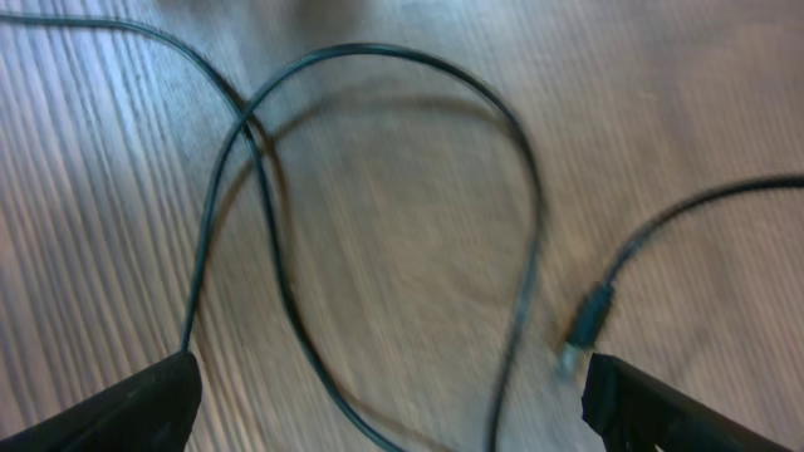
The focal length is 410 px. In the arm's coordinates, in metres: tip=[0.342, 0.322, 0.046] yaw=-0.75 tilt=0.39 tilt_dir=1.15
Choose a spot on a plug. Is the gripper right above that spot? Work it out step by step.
Plug: pixel (596, 305)
Where the gripper would land: (419, 310)
Offset right in the picture ≈ 0.061 m
Offset up in the picture ≈ 0.005 m
Picture right, in the arm's axes = (cos(yaw), sin(yaw)) = (cos(-0.75), sin(-0.75)) = (0.732, -0.682)
Picture up, in the arm's axes = (-sin(yaw), cos(yaw)) = (0.682, 0.732)
Move = offset right * picture right + offset up * picture up = 0.061 * (0.732, -0.682) + 0.005 * (0.682, 0.732) = (0.048, -0.038) m
Goal = tip + move = (0.342, 0.322) + (0.048, -0.038) = (0.390, 0.284) m
Length of the move = sqrt(0.048^2 + (-0.038)^2) = 0.061 m
Lined up (within 0.02 m)? 0.061 >= 0.02, so no
